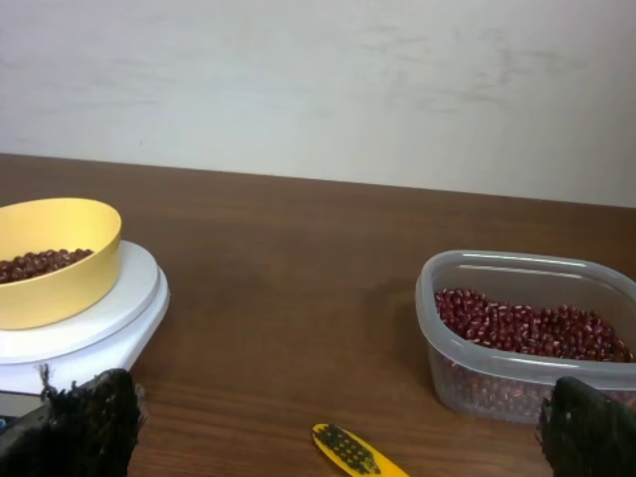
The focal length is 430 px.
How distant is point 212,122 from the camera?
2.011 feet

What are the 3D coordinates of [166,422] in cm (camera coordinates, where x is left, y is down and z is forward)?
(9.7, 11.9, 28.4)

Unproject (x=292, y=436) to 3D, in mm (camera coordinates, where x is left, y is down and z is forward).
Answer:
(16, 126, 275)

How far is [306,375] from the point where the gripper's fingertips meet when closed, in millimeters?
233

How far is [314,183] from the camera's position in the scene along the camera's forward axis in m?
0.621

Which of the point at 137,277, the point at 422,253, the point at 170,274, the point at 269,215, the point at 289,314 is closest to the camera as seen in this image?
the point at 137,277

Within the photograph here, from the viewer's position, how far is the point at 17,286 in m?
0.270

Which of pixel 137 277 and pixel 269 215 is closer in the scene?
pixel 137 277

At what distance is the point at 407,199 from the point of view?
1.921 ft

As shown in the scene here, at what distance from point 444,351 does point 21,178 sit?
61.8cm

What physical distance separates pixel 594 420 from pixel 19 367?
0.329m

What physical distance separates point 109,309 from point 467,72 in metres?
0.478

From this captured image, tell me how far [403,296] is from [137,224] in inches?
12.34

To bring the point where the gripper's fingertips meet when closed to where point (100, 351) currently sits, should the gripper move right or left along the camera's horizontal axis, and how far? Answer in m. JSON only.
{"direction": "left", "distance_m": 0.154}

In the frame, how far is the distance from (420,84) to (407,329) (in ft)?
1.107

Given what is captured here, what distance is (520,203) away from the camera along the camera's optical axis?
1.914 ft

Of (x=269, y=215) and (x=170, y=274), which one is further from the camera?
(x=269, y=215)

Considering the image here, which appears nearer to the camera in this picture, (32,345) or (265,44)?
(32,345)

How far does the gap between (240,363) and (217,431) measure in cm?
5.8

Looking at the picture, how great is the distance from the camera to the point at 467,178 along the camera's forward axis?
0.599 metres

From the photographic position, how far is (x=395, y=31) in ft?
1.712

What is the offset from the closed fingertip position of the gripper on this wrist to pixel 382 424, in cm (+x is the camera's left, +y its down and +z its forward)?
(-3.7, 8.9, 18.8)

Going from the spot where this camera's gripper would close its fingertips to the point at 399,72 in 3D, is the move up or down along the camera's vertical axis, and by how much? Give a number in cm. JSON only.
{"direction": "up", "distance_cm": 24.8}

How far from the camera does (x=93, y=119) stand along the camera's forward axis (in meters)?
0.637

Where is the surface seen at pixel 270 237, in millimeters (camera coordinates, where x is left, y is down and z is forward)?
(52, -1, 489)

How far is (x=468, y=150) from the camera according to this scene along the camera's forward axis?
1.901ft

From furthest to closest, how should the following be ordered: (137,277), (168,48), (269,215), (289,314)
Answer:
(168,48) → (269,215) → (289,314) → (137,277)
